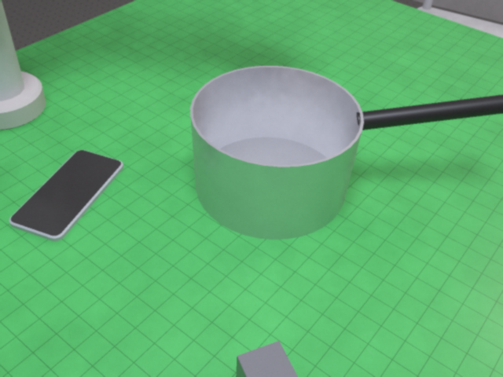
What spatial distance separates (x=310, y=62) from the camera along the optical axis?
37.47 inches

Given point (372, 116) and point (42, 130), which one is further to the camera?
point (42, 130)

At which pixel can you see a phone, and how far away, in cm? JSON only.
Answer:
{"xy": [66, 195], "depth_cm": 67.8}

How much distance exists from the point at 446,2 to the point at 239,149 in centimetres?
255.3

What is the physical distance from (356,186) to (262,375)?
0.32m

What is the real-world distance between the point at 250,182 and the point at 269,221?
2.37 inches

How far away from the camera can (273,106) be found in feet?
2.47

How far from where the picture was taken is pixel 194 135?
62.3cm

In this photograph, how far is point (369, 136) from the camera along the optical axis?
0.81m

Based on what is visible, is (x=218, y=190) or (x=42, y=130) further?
(x=42, y=130)

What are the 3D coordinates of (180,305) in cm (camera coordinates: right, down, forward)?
(-7.4, 12.1, 57.8)

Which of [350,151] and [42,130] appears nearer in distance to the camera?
[350,151]

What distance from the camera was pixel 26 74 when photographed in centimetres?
82.4

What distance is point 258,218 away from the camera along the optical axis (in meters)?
0.63

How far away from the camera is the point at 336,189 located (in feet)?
2.08

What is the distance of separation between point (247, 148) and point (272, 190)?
0.600 ft

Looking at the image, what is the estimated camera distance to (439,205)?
70.4cm

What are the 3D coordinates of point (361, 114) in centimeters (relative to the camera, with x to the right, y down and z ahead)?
(12.7, -8.6, 64.4)
